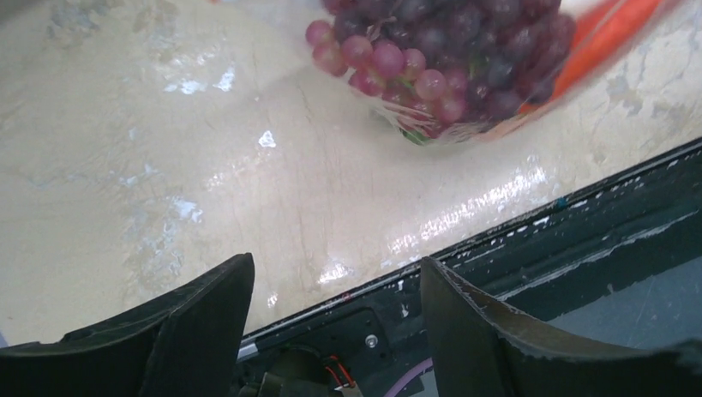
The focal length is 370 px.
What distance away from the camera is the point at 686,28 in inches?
15.16

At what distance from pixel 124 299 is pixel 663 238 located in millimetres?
589

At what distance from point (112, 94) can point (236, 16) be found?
0.472 ft

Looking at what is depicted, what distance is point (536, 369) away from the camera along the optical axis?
0.181 ft

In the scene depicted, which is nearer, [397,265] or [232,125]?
[232,125]

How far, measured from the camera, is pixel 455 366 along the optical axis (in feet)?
0.317

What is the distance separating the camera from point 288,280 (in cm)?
39.6

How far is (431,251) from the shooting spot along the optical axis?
1.313 feet

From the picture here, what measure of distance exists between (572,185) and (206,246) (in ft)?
1.307

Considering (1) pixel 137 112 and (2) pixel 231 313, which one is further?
(1) pixel 137 112

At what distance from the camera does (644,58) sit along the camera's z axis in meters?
0.387

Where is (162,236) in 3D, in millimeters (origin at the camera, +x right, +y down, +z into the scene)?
(-195, 39, 383)

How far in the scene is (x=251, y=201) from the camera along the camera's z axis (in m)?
0.383

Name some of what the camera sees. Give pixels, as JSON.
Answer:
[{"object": "bag", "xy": [449, 69]}]

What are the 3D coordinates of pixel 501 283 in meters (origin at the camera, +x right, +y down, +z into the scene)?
(0.165, 0.093, 0.403)

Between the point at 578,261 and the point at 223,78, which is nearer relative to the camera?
the point at 223,78

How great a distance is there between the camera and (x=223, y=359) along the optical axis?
113 millimetres

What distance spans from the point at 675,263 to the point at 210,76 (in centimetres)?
54.1
